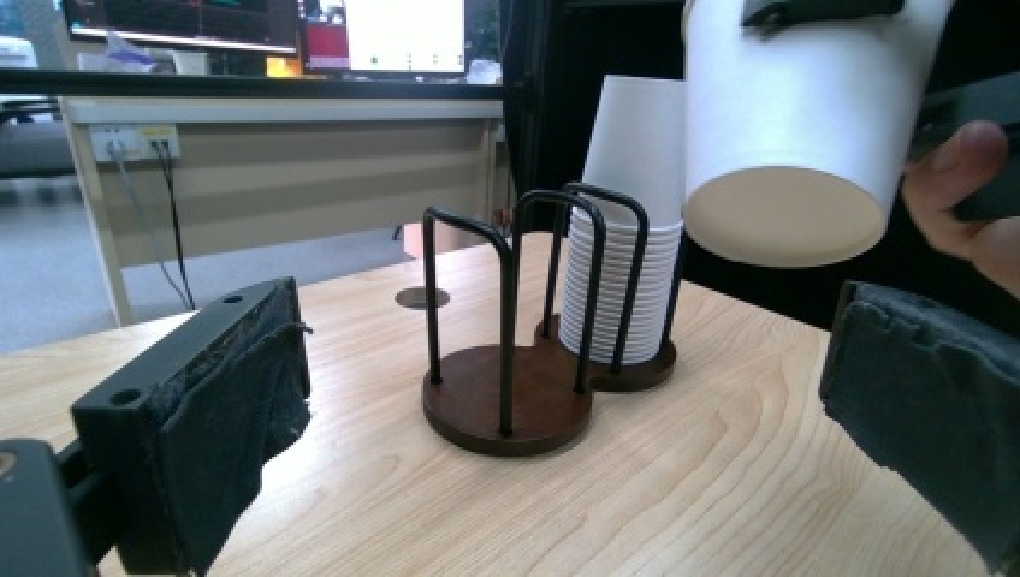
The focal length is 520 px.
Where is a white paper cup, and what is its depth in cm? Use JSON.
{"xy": [636, 147], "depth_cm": 31.5}
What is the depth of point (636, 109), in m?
0.309
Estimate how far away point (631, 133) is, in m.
0.314
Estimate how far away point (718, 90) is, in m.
0.157
